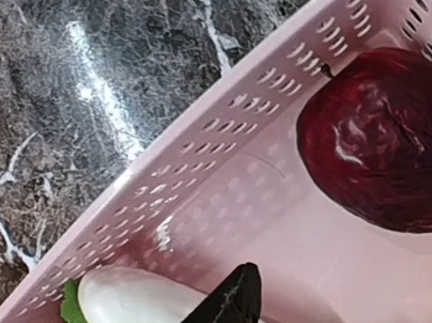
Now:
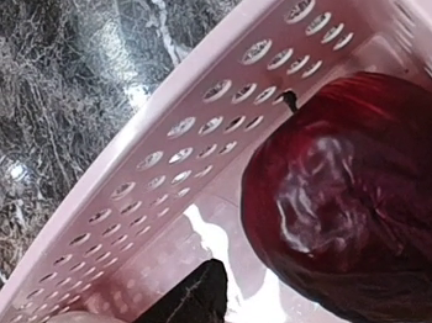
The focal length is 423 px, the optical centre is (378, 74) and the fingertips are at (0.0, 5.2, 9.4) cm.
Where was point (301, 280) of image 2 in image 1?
[348, 184]
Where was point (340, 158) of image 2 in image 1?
[379, 94]
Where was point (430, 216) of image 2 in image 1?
out of view
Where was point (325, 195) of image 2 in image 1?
[369, 117]
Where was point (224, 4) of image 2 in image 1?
[262, 4]
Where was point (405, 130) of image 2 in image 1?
[419, 78]
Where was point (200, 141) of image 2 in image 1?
[265, 94]
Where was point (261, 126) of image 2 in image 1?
[298, 92]
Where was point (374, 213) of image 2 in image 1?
[402, 129]
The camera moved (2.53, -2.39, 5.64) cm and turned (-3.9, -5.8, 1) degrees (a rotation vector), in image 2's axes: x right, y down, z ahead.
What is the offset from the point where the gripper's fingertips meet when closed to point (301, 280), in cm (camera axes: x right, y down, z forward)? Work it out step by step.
In image 1: (348, 184)
Lens distortion: too large to triangulate
Depth ≈ 10.2 cm
Right of the camera ≈ -2.0 cm
Down from the camera ≈ 5.5 cm
From the fingertips = (right, down, depth) - fingertips = (-2.0, 5.5, 10.2) - (0.0, 5.2, 9.4) = (-2.0, 0.3, 0.8) cm
Is that point where the fingertips would close? maybe
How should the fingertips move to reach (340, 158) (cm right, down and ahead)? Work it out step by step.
In image 1: (379, 94)
Lens distortion: small
Without the rotation = (379, 94) rotated by (3.9, 5.8, -1) degrees = (422, 65)
Disparity in y = 65 - 158 = -93 px
Pixels from centre = 65 - 74 = -9 px
Depth = (focal length · move down - pixels from centre · move ahead) / disparity = (423 · (-2.39) - (-9) · 5.64) / (-93) = (-1010.97 - (-50.76)) / (-93) = -960.21 / (-93) = 10.3 cm
Right of the camera = (x - centre x) · depth / focal length = (340 - 378) · 10.3 / 423 = -0.9 cm
Down from the camera = (y - centre y) · depth / focal length = (158 - 74) · 10.3 / 423 = 2.0 cm
From the fingertips = (right, down, depth) - fingertips = (-0.9, 2.0, 10.3) - (0.0, 5.2, 9.4) = (-0.9, -3.2, 0.9) cm
Is that point where the fingertips would close? no
